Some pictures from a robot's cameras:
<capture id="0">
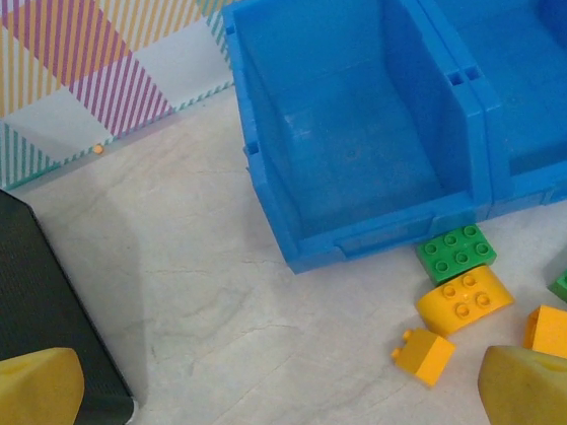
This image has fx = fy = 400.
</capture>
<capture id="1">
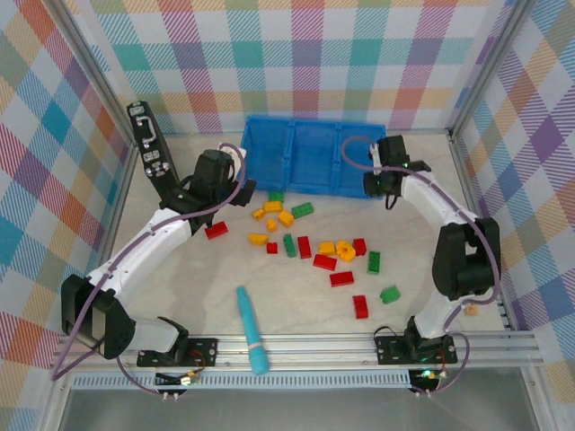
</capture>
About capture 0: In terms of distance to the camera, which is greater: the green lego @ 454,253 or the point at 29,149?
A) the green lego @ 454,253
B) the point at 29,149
B
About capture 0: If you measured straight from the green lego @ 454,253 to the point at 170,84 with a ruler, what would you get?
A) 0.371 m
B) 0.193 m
A
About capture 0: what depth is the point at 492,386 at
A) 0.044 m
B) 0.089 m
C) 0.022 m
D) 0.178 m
B
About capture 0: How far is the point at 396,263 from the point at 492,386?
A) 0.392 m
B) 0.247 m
B
